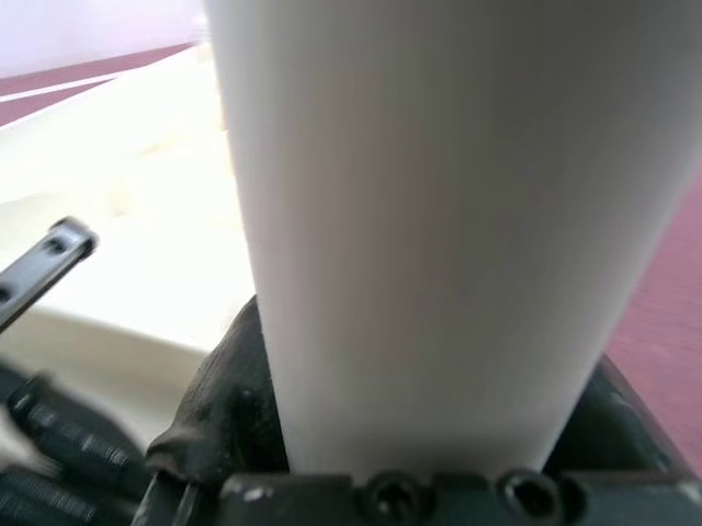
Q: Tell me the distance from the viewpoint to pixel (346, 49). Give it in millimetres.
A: Pixel (346, 49) sits 44 millimetres from the camera.
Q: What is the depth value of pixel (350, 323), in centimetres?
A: The camera sees pixel (350, 323) at a depth of 6.2 centimetres.
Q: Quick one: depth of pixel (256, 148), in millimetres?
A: The range from the camera to pixel (256, 148) is 56 millimetres.
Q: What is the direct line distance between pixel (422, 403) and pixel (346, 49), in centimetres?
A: The actual distance between pixel (422, 403) and pixel (346, 49) is close to 5.0 centimetres.
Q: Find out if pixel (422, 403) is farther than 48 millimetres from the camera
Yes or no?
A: Yes
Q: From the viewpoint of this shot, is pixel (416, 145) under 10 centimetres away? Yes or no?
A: Yes
